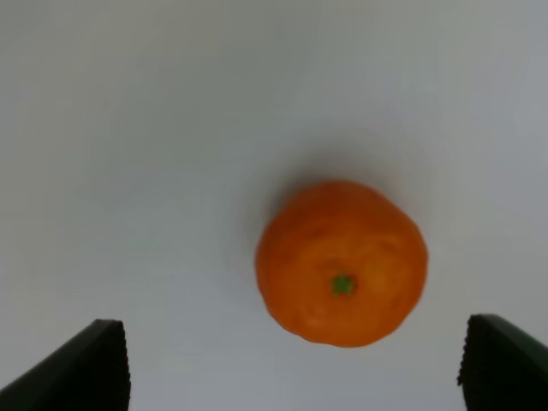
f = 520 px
range to the point at 402,122: 24.8 cm
est. distance the point at 506,123 to the point at 501,39: 3.8 cm
camera-to-point at 506,123 distance: 24.4 cm
the point at 266,57 depth from viewpoint: 23.5 cm
est. distance the point at 104,69 to the point at 182,34: 3.8 cm
